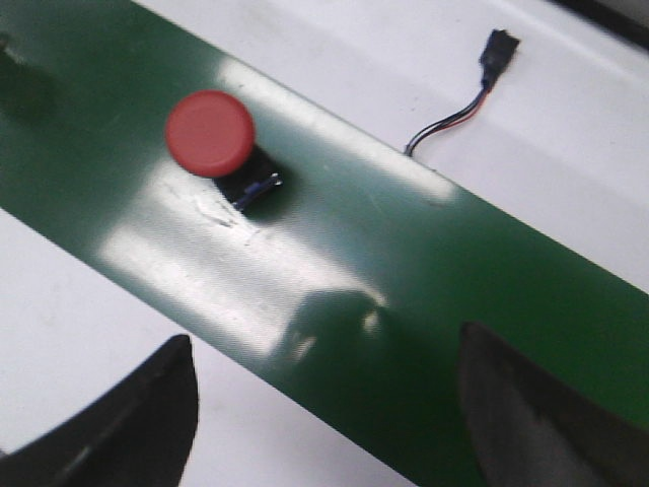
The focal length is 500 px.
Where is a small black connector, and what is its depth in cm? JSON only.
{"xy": [497, 56], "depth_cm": 34.6}
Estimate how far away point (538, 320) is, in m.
0.262
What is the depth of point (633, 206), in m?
0.338
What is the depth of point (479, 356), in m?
0.100
